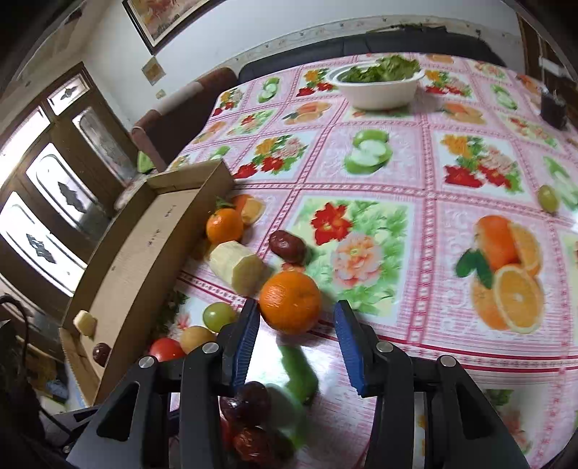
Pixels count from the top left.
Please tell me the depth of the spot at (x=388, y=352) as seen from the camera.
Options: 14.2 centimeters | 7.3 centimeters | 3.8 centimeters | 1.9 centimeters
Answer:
7.3 centimeters
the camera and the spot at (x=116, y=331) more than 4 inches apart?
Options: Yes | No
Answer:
Yes
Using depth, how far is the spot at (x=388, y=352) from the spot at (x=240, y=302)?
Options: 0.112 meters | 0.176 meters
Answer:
0.112 meters
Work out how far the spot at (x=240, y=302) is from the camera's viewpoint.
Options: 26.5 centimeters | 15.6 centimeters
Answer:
15.6 centimeters
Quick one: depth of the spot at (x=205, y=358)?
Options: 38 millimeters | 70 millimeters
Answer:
70 millimeters
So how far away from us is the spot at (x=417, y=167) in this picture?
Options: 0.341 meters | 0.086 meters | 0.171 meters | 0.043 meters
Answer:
0.171 meters
